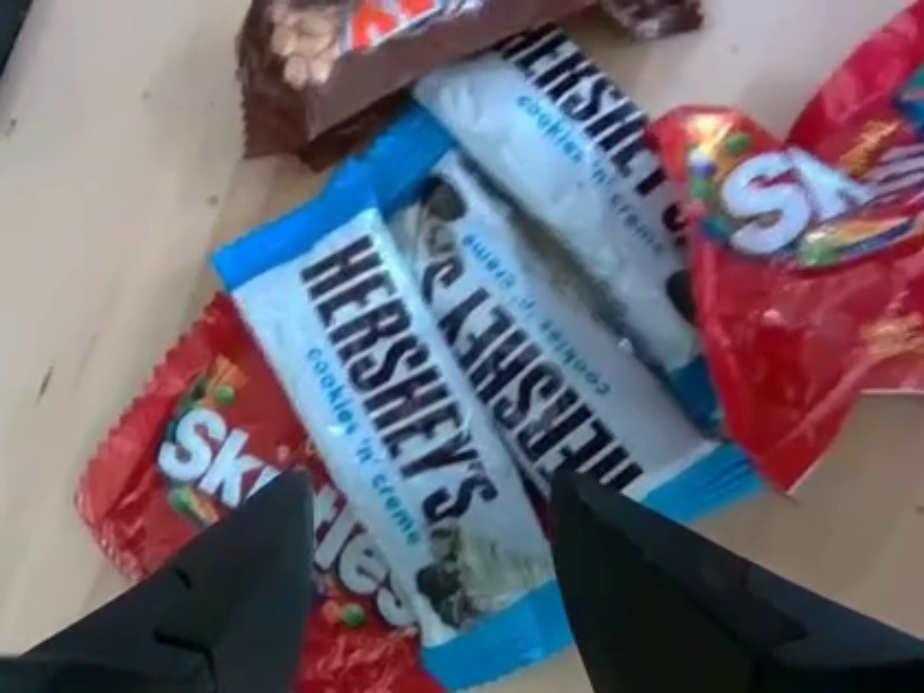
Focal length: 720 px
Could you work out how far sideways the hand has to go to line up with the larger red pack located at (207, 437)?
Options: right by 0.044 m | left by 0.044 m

left by 0.044 m

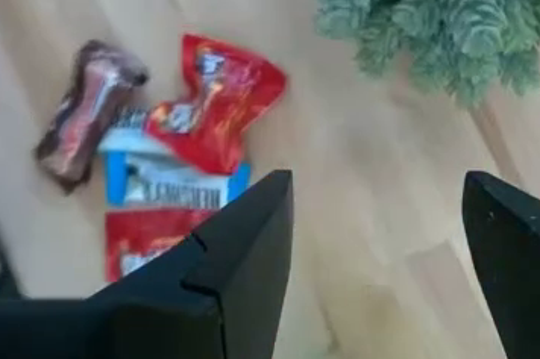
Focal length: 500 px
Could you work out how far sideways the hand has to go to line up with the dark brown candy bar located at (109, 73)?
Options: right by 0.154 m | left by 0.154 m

left by 0.154 m

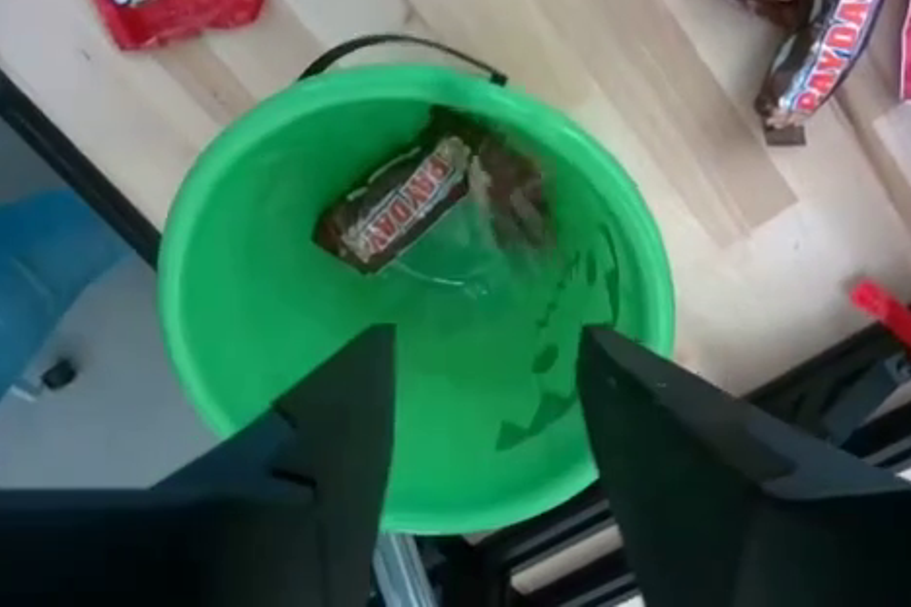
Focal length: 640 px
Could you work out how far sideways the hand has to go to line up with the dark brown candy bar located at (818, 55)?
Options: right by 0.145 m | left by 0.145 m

right by 0.145 m

